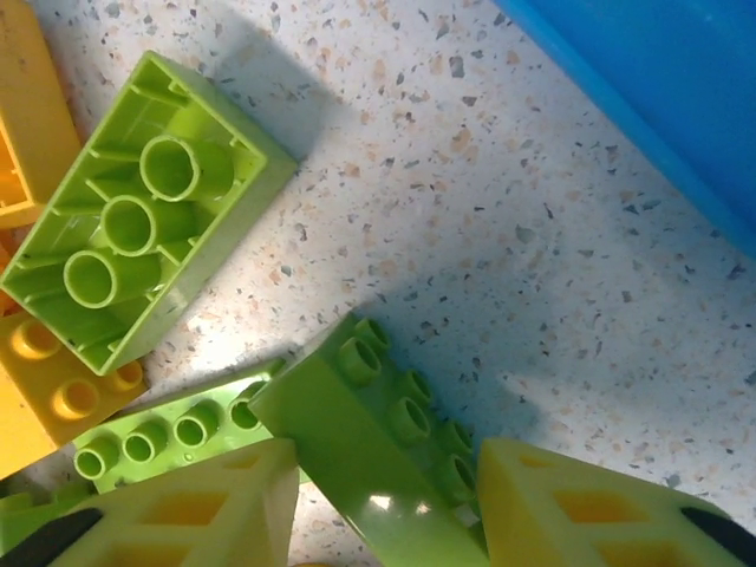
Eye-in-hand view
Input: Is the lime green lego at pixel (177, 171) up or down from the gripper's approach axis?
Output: up
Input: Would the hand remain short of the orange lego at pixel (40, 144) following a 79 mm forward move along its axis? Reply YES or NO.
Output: NO
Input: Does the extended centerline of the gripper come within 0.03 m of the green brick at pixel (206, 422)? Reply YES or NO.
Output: NO
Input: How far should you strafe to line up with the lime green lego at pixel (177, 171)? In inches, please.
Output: left 1.8
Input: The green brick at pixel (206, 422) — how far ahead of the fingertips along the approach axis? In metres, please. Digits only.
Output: 0.019
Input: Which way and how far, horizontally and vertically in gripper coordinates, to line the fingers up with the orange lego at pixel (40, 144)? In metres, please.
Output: left 0.077 and up 0.056
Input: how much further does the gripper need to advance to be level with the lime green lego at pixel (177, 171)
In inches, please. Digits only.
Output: 1.2
